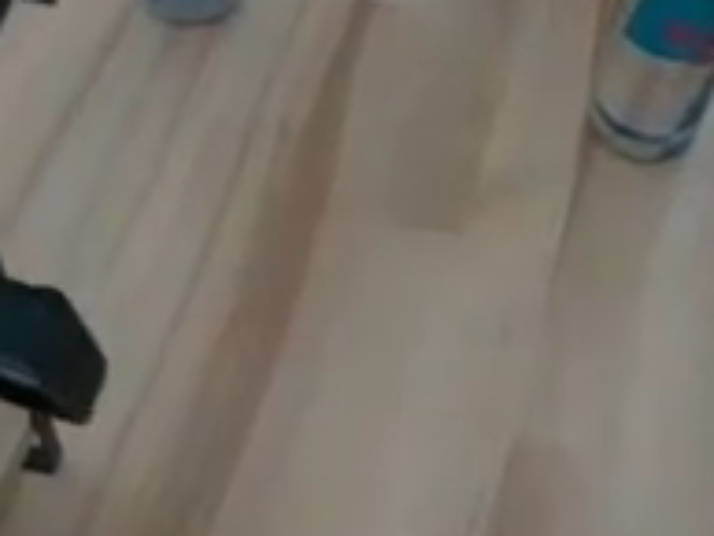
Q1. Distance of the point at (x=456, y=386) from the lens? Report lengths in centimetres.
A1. 53.5 cm

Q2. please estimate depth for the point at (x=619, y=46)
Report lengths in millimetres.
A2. 594 mm

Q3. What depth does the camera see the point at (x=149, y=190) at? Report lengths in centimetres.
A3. 60.0 cm

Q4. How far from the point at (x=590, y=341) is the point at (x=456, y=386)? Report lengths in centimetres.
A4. 6.7 cm

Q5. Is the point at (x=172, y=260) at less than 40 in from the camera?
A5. yes

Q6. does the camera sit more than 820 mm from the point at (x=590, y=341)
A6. no

